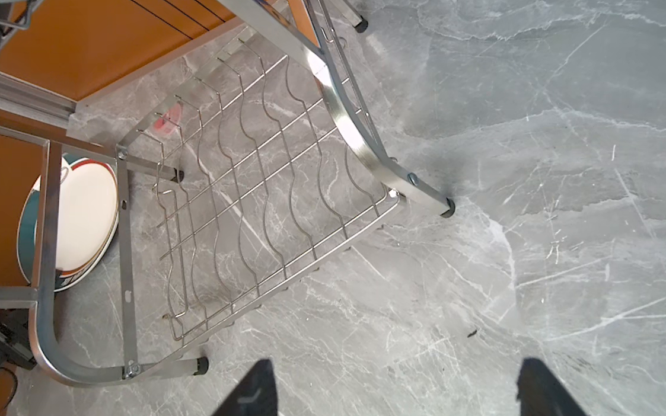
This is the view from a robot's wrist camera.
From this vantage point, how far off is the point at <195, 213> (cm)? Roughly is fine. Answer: 54 cm
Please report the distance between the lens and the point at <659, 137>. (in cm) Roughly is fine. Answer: 25 cm
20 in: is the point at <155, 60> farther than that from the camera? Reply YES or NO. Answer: YES
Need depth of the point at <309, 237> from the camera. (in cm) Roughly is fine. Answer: 42 cm
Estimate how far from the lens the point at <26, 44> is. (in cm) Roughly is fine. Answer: 69 cm
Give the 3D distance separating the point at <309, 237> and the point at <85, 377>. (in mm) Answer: 207 mm
